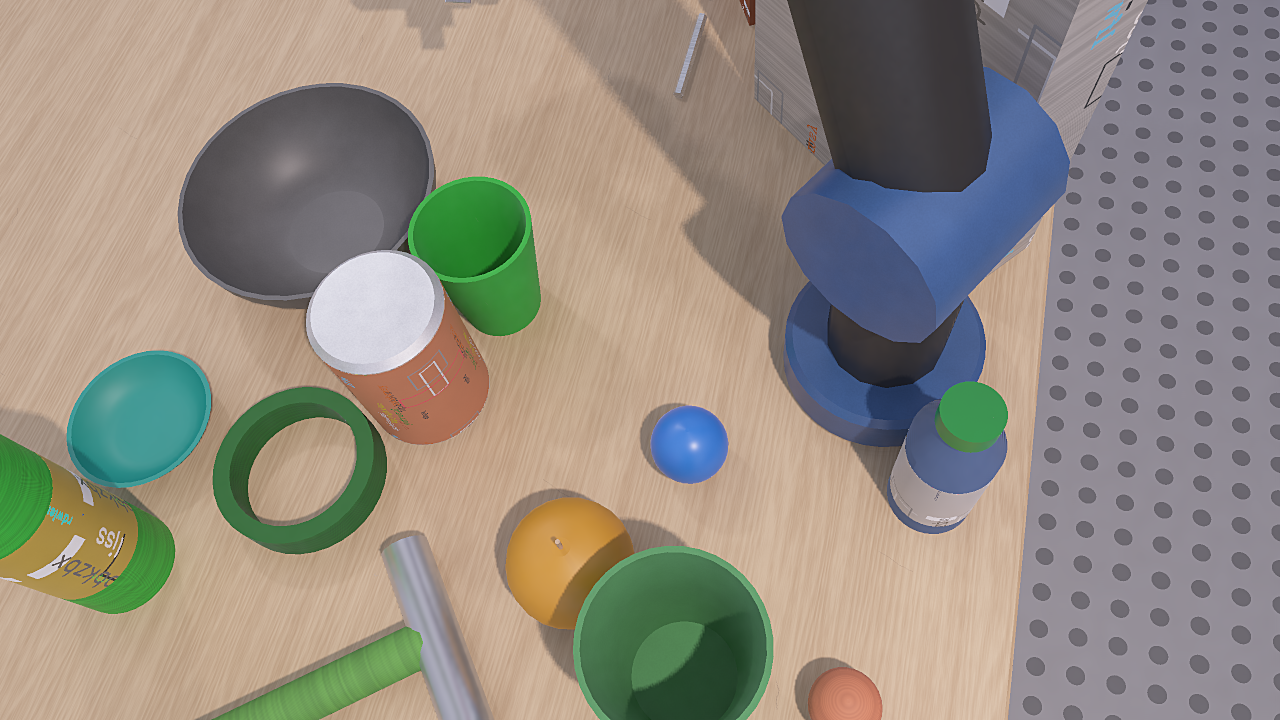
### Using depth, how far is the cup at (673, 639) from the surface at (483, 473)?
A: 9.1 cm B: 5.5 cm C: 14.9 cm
C

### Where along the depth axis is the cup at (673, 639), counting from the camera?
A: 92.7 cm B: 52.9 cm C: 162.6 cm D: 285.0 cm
B

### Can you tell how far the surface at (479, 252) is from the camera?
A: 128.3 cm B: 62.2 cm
B

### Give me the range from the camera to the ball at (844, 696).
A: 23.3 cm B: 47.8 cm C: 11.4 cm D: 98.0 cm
B

